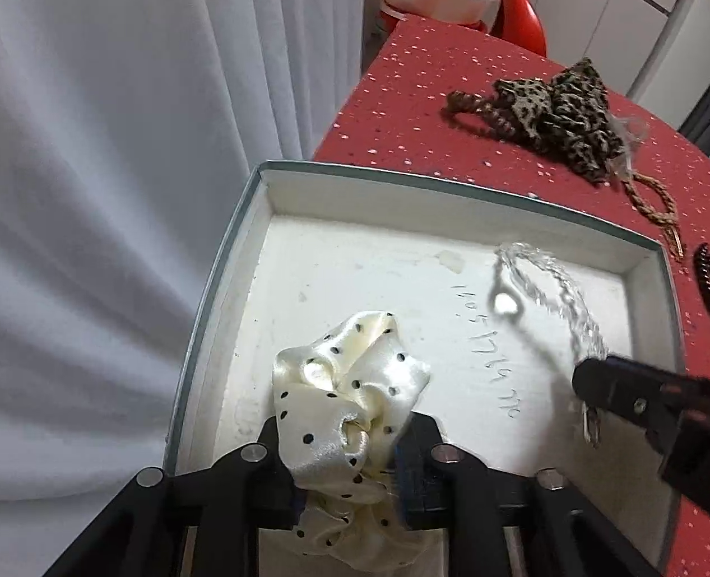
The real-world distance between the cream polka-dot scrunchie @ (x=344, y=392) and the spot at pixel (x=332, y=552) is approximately 5.3 cm.
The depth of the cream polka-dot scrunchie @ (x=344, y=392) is 9.6 cm.
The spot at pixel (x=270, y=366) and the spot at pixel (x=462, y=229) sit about 10.5 cm from each other.
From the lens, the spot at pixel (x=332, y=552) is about 8.4 cm away.
